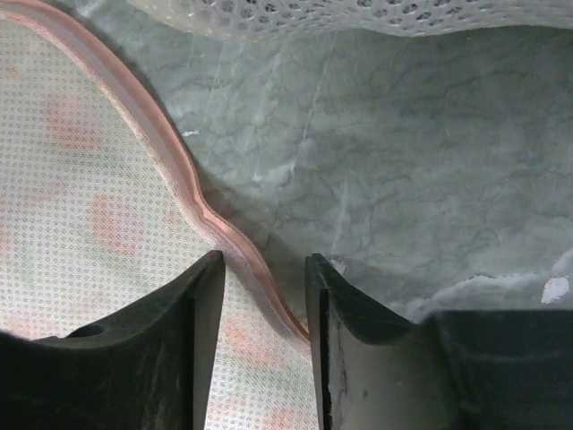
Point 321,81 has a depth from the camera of 5.6 in.
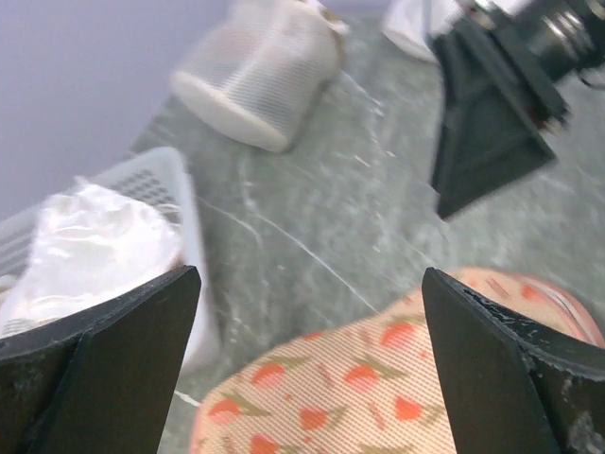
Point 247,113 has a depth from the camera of 17.7 in.
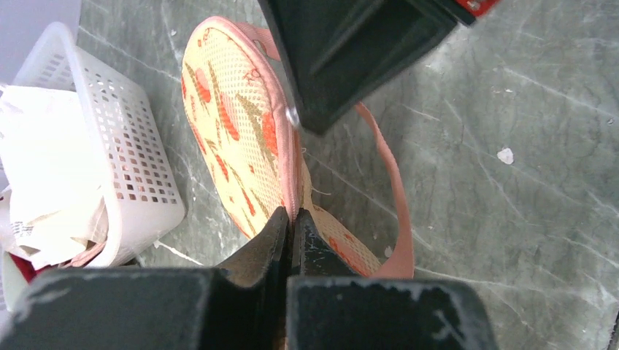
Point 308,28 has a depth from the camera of 4.3 in.
